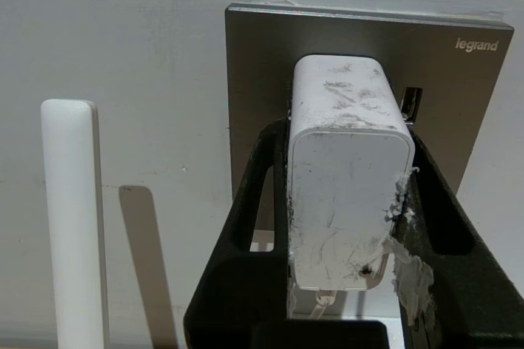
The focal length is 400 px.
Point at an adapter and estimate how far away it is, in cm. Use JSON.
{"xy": [347, 170], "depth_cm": 9.3}
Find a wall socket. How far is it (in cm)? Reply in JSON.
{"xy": [447, 85], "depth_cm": 12.6}
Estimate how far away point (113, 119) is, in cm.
14.9
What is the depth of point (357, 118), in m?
0.091
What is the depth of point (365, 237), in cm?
10.4
